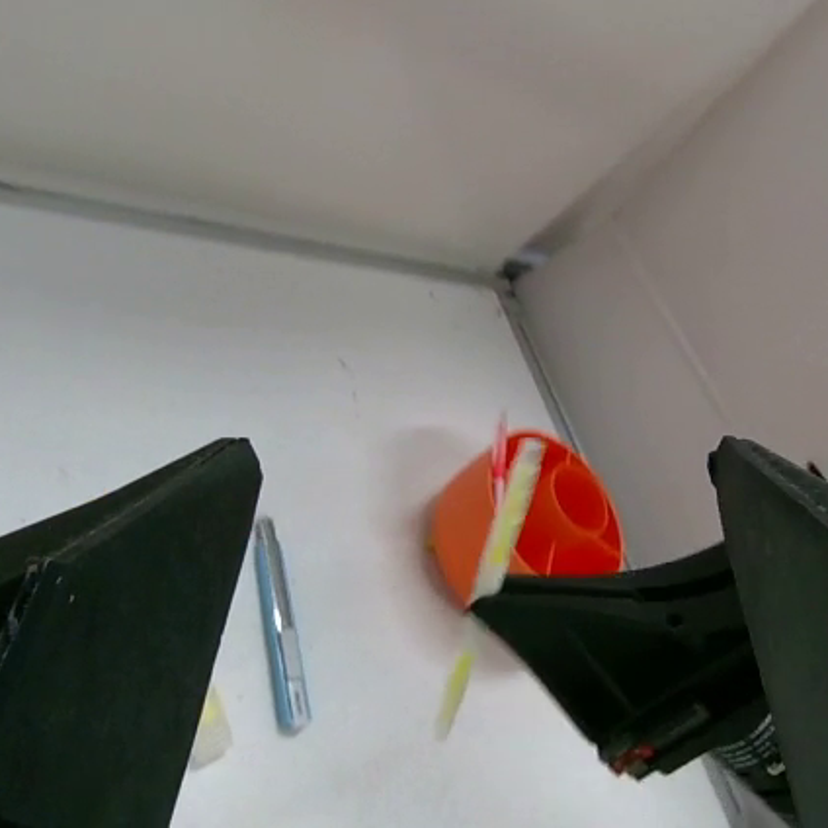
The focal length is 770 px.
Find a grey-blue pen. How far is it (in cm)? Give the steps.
Pixel: (268, 559)
Endpoints: (265, 517), (296, 732)
Apparent size = √((296 - 265)² + (732 - 517)²) = 217 px
Physical size ≈ 14.3 cm
Distance = focal length × physical size / apparent size = 770 × 14.3 / 217 = 50.7 cm
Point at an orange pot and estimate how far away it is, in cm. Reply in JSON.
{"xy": [573, 534], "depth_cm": 58.2}
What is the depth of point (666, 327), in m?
0.866
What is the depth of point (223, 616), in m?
0.133
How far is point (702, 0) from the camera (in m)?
0.648
